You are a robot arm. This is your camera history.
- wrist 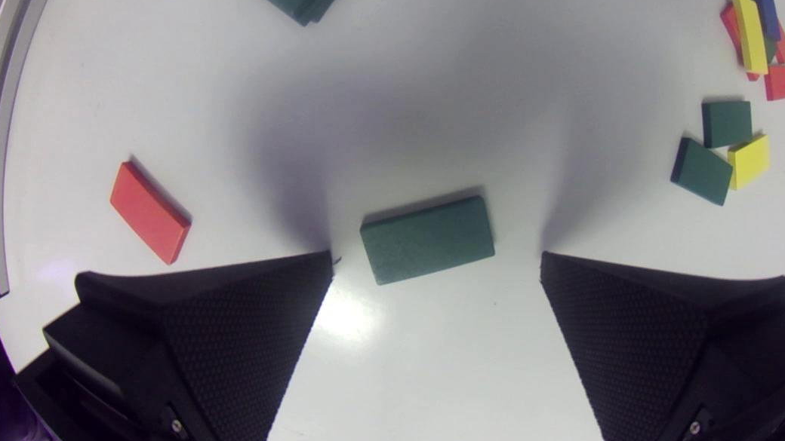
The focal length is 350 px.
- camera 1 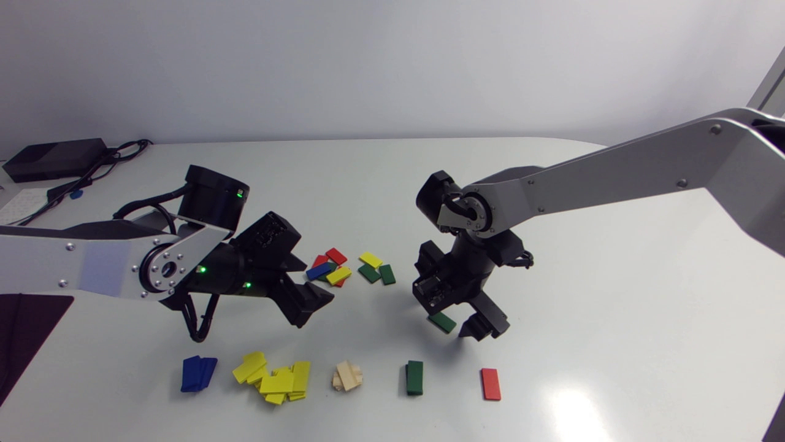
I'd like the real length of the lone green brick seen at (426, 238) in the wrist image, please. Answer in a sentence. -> It's 1.6 in long.
